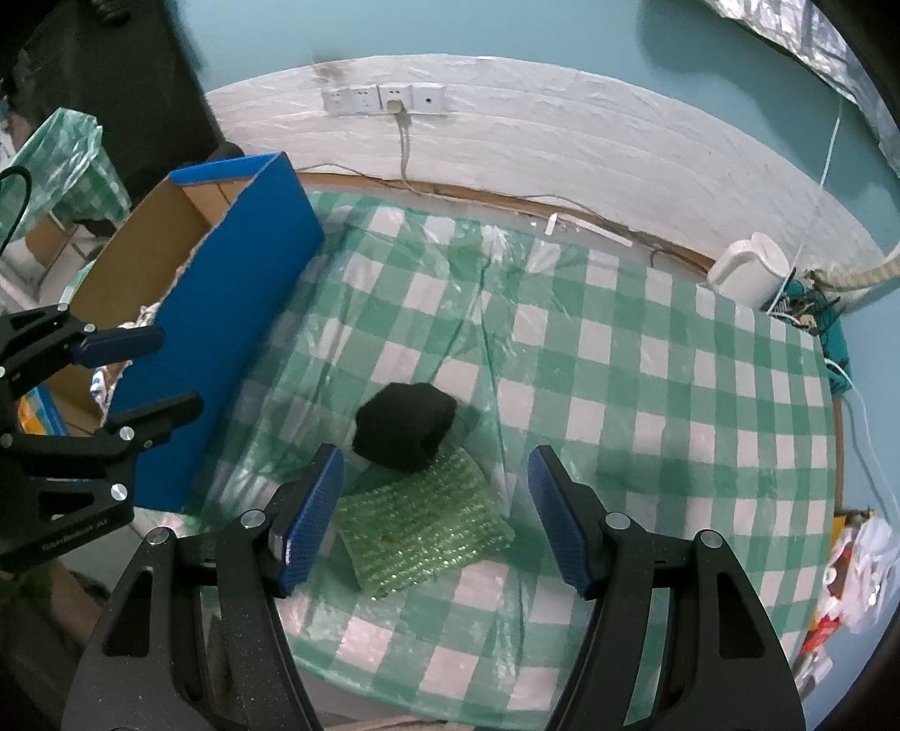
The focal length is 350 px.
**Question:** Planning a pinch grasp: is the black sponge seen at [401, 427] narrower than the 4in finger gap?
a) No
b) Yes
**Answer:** b

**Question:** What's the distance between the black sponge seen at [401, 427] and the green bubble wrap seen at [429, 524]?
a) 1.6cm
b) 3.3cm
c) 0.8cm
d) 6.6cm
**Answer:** d

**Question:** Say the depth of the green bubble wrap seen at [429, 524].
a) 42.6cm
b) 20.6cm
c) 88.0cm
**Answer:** b

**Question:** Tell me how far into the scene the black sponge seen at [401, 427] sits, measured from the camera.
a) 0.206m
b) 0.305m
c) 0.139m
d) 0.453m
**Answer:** a

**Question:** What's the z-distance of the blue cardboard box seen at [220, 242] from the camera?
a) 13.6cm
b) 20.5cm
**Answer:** b

